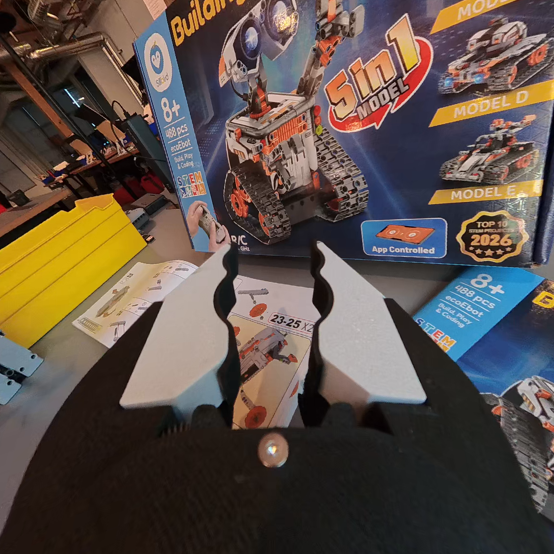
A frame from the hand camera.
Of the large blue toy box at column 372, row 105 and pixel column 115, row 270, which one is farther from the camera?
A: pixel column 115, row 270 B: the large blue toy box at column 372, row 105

A: pixel column 115, row 270

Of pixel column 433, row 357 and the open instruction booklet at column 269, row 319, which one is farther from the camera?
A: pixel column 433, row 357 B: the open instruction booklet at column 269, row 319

B: the open instruction booklet at column 269, row 319

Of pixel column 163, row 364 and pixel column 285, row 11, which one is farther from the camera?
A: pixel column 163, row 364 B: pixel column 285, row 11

B: pixel column 285, row 11

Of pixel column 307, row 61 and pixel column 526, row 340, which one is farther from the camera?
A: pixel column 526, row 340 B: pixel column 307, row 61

B: pixel column 307, row 61

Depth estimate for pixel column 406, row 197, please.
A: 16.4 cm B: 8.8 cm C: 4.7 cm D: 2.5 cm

A: 16.4 cm

